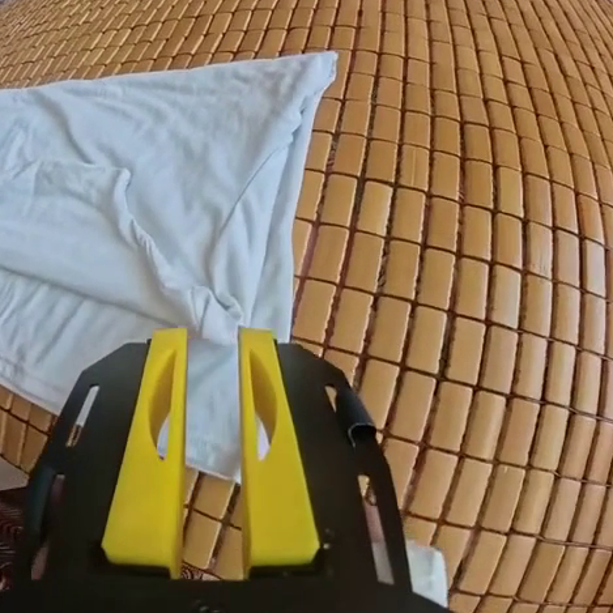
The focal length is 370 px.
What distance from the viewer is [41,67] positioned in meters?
0.356

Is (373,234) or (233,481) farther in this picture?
(373,234)

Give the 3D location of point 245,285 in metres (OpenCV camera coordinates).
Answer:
(-0.038, -0.013, 0.227)

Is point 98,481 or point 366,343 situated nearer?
point 98,481

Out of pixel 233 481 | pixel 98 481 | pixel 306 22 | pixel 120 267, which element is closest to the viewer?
pixel 98 481

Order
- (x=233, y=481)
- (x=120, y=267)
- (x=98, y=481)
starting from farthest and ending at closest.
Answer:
(x=120, y=267), (x=233, y=481), (x=98, y=481)

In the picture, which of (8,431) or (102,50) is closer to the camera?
(8,431)

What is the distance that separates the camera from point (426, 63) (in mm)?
294

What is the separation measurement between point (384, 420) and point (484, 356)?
72 millimetres

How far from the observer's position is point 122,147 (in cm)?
27.7

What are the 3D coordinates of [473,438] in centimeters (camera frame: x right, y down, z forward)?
(10.1, 7.3, 20.0)

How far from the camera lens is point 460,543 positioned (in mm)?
183

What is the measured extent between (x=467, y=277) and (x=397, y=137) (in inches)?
4.52

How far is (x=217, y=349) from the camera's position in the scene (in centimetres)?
21.9

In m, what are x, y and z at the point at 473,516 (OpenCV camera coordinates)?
(0.104, 0.117, 0.187)

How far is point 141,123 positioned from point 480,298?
0.304 metres

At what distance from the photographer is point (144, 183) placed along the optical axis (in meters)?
0.261

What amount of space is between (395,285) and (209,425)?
5.54 inches

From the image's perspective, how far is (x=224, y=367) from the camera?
8.45 inches

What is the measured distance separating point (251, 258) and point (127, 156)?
155 mm

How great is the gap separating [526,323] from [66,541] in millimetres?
251

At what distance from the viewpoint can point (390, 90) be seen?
279 mm

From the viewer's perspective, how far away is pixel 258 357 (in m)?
0.101
